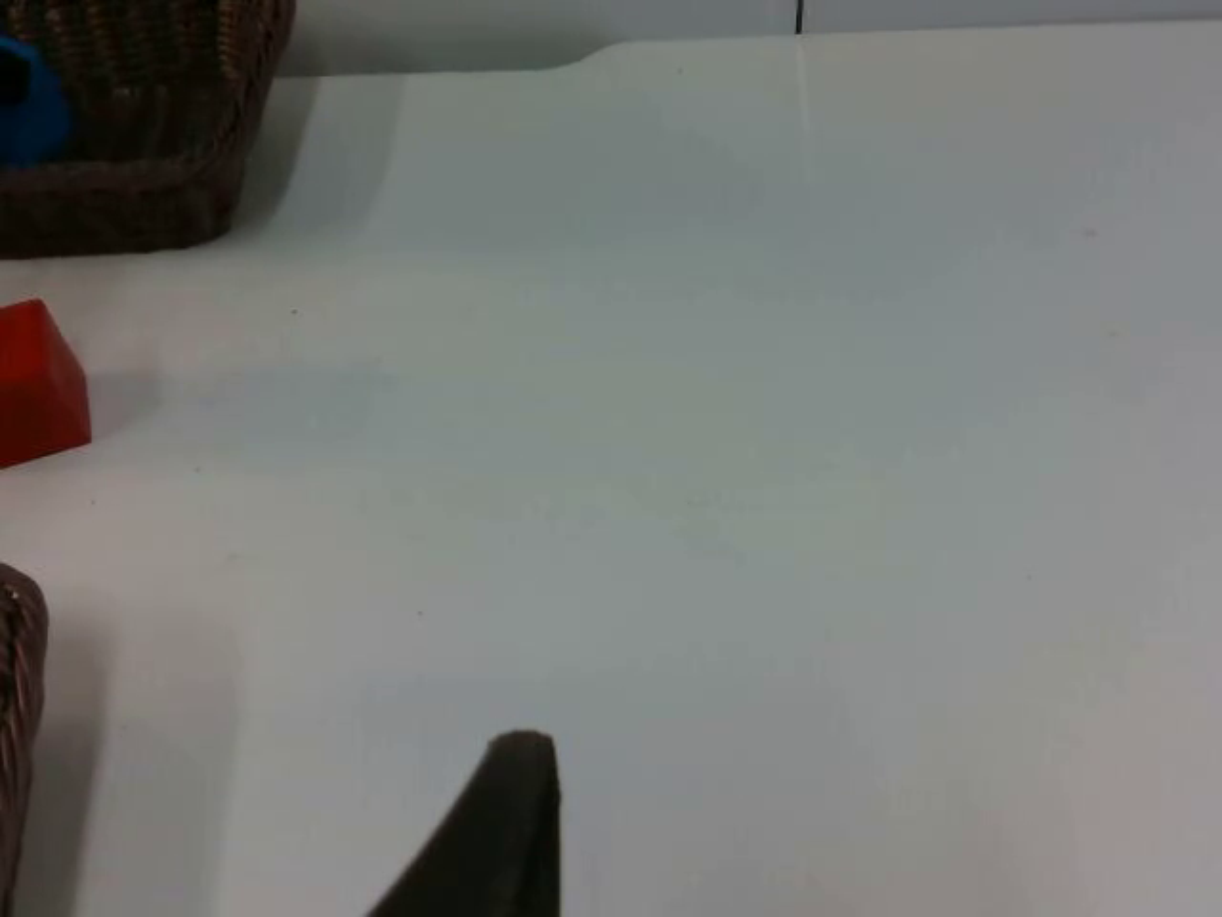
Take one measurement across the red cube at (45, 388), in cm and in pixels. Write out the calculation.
True size ≈ 6.8 cm
Edges: (45, 304), (45, 455)
Size in the image = 455 − 304 = 151 px
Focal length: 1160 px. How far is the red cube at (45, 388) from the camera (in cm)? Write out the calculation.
Distance = focal length × true size ÷ size in the image = 1160 × 6.8 ÷ 151 = 52.2 cm
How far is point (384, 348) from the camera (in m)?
0.57
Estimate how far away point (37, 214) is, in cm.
59.1
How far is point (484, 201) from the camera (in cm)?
63.7
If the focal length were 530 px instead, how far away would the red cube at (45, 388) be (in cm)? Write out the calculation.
Distance = focal length × true size ÷ size in the image = 530 × 6.8 ÷ 151 = 23.9 cm
